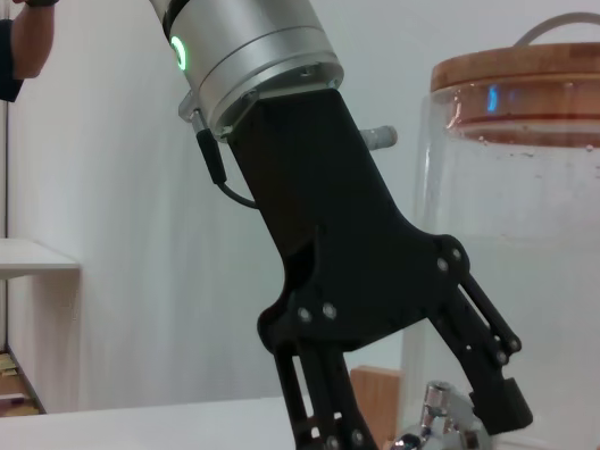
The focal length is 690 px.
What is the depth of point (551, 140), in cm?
30.8
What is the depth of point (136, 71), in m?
1.331
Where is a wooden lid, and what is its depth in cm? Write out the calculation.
Pixel: (590, 58)
Endpoints: (525, 45), (528, 75)
Size in pixels = √((528 - 525)² + (75 - 45)²) = 30 px
True size ≈ 1.3 cm
Depth = focal length × true size / size in pixels = 690 × 1.3 / 30 = 29.9 cm
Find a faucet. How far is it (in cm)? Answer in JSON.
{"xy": [450, 440], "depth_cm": 32.8}
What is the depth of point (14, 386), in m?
2.367
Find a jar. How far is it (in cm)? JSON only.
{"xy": [522, 175], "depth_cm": 31.9}
